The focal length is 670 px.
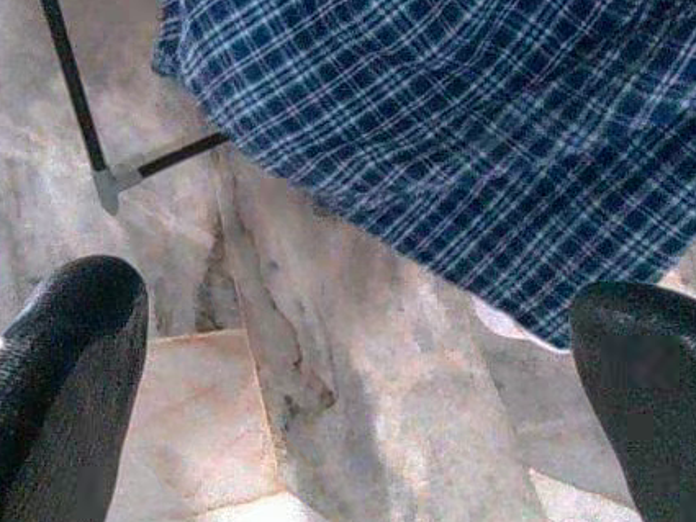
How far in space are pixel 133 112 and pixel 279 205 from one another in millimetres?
254

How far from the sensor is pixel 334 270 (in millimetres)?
894

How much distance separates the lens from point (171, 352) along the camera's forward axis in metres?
0.773

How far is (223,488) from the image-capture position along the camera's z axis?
713mm

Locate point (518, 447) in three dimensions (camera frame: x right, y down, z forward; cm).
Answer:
(21.0, 23.1, 83.1)

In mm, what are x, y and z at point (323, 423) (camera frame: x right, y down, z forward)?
(-29, 190, 779)

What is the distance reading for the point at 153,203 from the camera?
0.871m

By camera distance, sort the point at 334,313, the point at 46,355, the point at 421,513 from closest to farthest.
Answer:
1. the point at 46,355
2. the point at 421,513
3. the point at 334,313

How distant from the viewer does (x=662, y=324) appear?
3.21 inches

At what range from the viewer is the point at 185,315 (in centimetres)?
80.2

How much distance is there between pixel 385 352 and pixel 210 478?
0.875ft

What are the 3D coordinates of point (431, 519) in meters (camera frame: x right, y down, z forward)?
(0.094, 0.292, 0.756)

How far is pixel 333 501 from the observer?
737 millimetres

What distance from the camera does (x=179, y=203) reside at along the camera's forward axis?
0.882 m

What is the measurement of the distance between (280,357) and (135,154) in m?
0.353

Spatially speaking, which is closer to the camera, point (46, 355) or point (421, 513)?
point (46, 355)

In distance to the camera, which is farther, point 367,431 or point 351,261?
point 351,261

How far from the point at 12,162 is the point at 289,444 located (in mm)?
510

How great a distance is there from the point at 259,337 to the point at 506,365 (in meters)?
0.330

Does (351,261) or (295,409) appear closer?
(295,409)

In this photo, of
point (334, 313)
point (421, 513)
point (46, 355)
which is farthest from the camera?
point (334, 313)

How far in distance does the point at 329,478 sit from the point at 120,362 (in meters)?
0.702

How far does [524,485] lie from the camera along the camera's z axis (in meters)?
0.808
